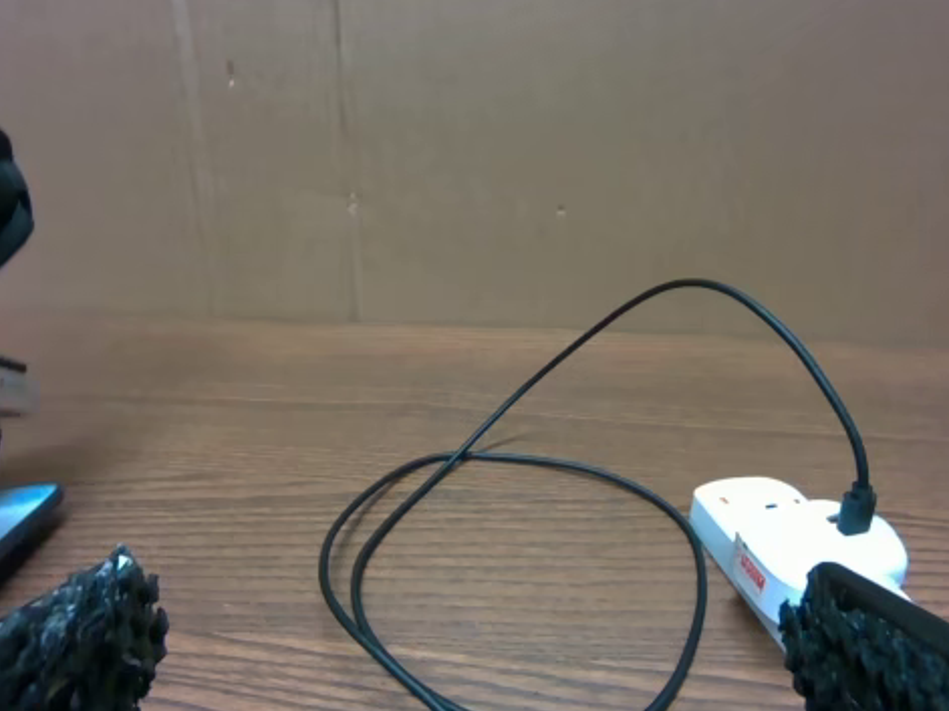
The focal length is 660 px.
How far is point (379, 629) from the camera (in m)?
0.31
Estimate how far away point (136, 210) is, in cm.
61.8
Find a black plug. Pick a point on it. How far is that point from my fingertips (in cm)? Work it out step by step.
Where the fingertips would meet: pixel (484, 593), depth: about 9.5 cm
Black plug: pixel (861, 498), depth: about 27.8 cm
Forward = object depth - fingertip depth = 27.8 - 9.5 = 18.3 cm
Right of the fingertips: about 16.1 cm
Down from the fingertips: about 2.7 cm
Distance = sqrt(forward^2 + right^2 + down^2) = sqrt(18.3^2 + 16.1^2 + 2.7^2) = 24.5 cm
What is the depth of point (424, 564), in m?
0.35
